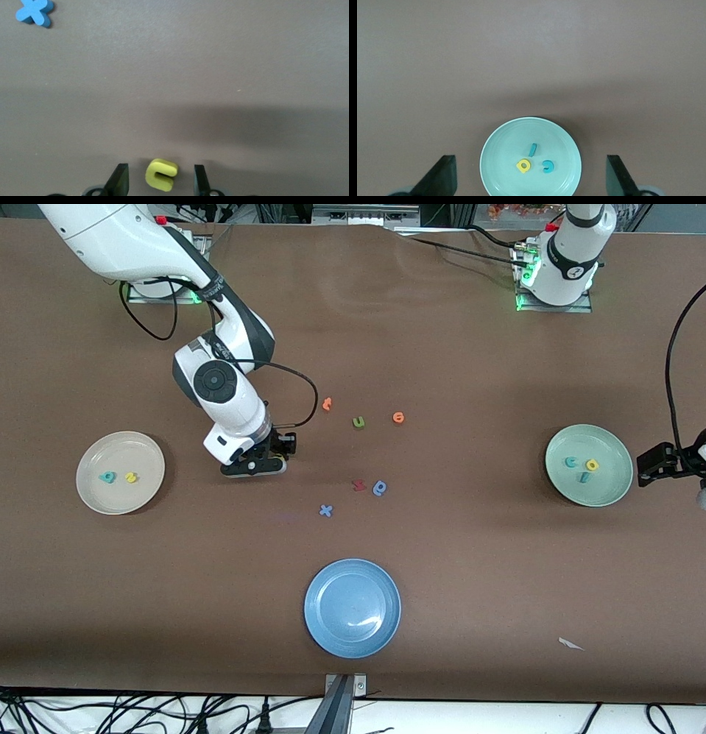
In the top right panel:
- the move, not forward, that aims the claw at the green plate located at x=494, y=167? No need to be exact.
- left 98 millimetres and down 175 millimetres
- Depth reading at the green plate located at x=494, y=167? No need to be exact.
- about 510 millimetres
